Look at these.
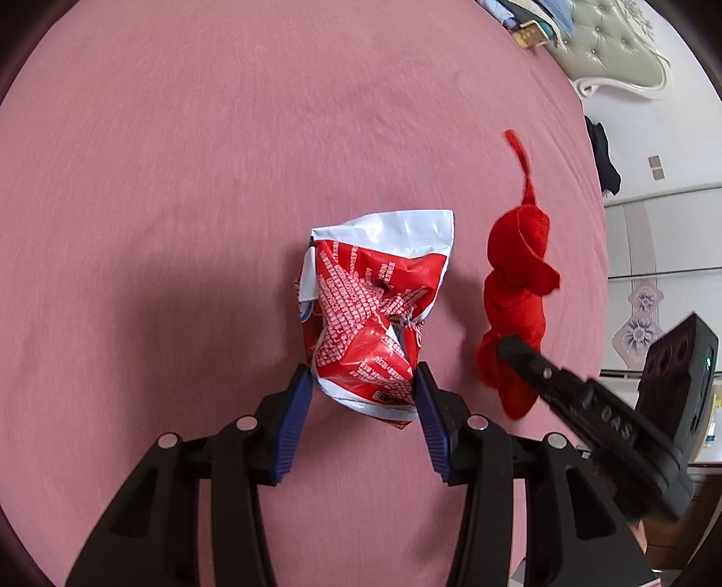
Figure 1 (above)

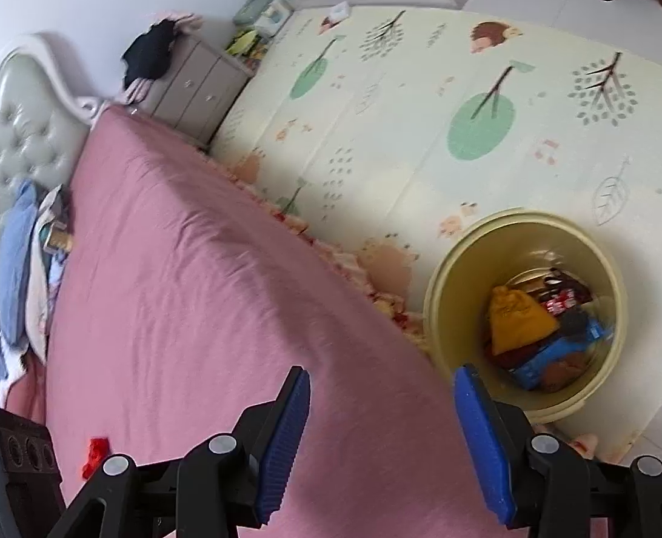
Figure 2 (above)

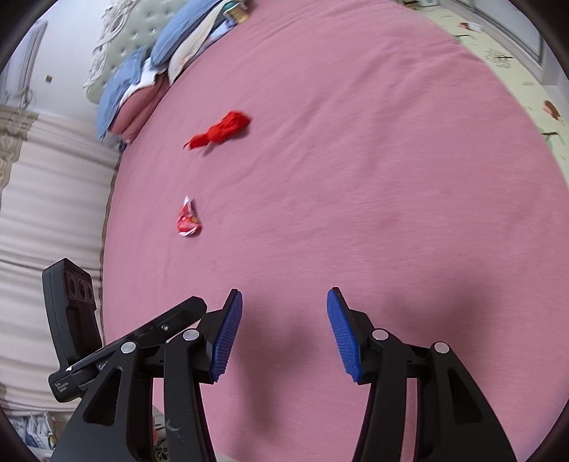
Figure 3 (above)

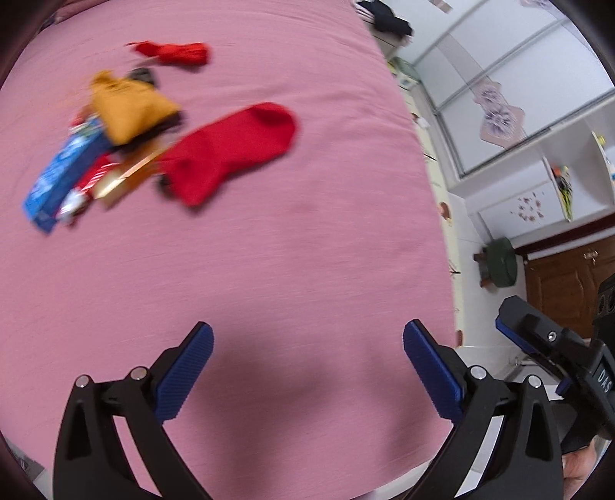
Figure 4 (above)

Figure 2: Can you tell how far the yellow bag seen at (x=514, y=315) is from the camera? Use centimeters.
That's 59.1 cm.

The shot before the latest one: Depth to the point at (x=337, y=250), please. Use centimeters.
Roughly 24.5 cm from the viewpoint.

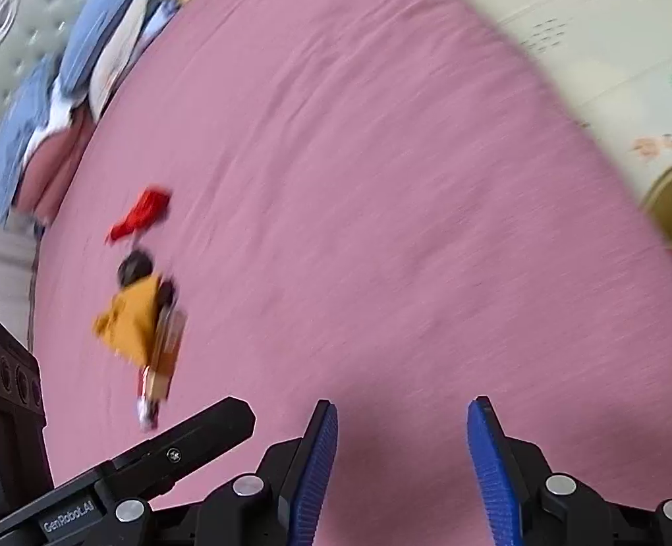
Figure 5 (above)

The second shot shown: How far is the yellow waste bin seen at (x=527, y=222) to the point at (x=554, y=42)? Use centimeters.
They're about 66.7 cm apart.

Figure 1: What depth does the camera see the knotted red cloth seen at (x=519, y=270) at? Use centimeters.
Approximately 12.3 cm.

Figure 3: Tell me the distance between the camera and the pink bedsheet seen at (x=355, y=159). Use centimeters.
Close to 24.9 cm.

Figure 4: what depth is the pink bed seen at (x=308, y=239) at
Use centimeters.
Roughly 28.3 cm from the viewpoint.

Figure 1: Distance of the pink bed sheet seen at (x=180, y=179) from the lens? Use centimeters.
Close to 9.7 cm.

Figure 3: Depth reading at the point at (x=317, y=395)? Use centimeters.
It's 22.0 cm away.

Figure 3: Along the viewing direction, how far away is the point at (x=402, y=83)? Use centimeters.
That's 21.9 cm.

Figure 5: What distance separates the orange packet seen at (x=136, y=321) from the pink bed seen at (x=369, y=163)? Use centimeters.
About 36.1 cm apart.

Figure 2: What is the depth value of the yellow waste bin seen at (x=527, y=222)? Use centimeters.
About 44.5 cm.

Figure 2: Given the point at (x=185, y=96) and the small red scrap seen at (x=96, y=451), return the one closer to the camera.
It looks like the small red scrap seen at (x=96, y=451) is nearer.

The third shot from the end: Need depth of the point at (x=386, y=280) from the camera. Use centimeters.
It's 20.7 cm away.

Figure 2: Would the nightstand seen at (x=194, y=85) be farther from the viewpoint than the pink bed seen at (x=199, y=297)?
yes

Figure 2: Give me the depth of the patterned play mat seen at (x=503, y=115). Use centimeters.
The camera is 76.7 cm from the patterned play mat seen at (x=503, y=115).

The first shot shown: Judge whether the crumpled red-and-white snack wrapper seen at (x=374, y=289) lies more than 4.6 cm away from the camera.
yes

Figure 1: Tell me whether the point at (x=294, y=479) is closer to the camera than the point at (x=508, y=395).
yes

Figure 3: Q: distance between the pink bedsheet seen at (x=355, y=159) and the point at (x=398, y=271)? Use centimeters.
The distance is about 14.3 cm.

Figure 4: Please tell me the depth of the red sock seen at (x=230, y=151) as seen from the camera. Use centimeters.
23.9 cm or so.

